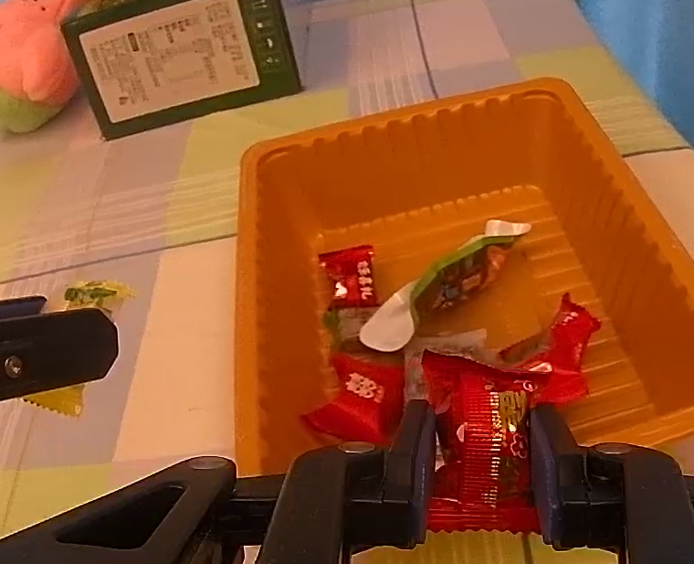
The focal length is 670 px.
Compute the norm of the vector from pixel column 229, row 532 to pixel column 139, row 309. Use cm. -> Around 38.3 centimeters, point to point.
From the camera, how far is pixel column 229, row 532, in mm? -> It's about 89 millimeters away.
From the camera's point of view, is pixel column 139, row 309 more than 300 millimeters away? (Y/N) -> Y
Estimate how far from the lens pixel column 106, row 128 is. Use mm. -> Pixel column 106, row 128 sits about 618 millimeters away.
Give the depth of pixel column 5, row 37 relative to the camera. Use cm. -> It's roughly 63.0 centimeters from the lens.
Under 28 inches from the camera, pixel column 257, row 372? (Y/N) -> Y
